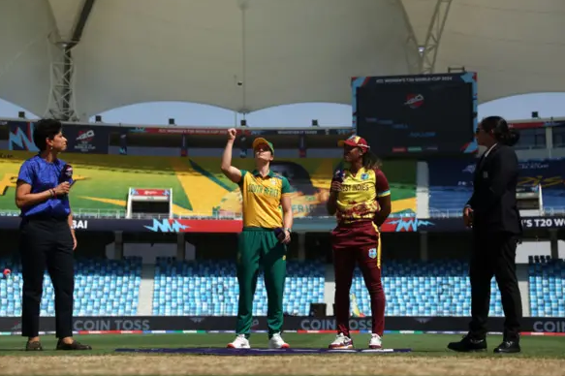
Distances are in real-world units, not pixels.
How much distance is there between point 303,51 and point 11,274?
1584 cm

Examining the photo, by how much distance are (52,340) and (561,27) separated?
25011mm

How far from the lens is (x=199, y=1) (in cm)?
3163

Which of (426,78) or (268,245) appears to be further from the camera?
(426,78)

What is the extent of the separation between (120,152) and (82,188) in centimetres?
265

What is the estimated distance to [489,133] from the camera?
7.23 metres

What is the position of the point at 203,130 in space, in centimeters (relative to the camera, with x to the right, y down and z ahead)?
(-388, -282, 3634)

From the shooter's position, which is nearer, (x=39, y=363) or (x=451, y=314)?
(x=39, y=363)

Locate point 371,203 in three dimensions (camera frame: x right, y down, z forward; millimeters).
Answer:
(909, 163, 7579)

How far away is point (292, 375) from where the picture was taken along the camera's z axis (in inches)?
150

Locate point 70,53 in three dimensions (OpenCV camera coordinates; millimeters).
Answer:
(-9630, -6090, 33748)

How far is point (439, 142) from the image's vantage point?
29.2 metres

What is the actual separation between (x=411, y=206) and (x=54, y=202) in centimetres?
2821

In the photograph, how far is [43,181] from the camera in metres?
7.37

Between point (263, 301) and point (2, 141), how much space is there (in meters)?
15.4

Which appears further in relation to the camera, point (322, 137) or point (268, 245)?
point (322, 137)

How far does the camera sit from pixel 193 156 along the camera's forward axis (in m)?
37.0

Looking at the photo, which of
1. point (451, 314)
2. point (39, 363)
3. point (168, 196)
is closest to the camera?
point (39, 363)

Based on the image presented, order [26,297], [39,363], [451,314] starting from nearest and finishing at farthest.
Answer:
[39,363] < [26,297] < [451,314]

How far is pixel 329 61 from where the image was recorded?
113ft

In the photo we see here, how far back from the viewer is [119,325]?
26.0m

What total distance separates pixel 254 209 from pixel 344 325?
150 centimetres

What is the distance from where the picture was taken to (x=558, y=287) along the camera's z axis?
1161 inches
